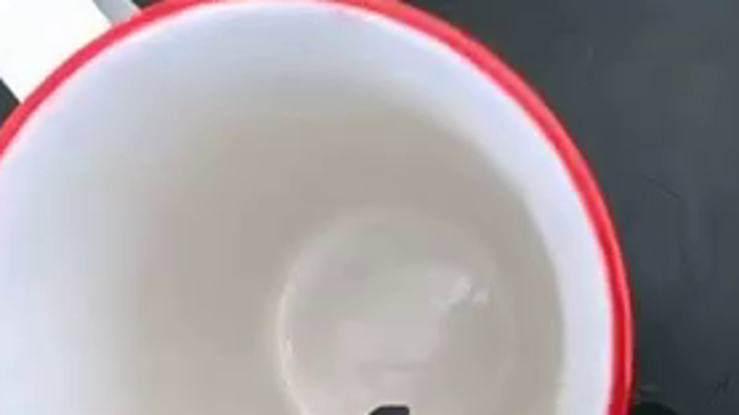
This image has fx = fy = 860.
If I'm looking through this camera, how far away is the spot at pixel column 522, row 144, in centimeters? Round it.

10 cm

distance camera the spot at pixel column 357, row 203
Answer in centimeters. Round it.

15 cm

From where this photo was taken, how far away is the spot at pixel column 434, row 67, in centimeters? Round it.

10 cm

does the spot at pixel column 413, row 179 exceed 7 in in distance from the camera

No

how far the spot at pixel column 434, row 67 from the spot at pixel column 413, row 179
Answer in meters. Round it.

0.04 m

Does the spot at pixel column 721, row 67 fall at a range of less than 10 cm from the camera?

No

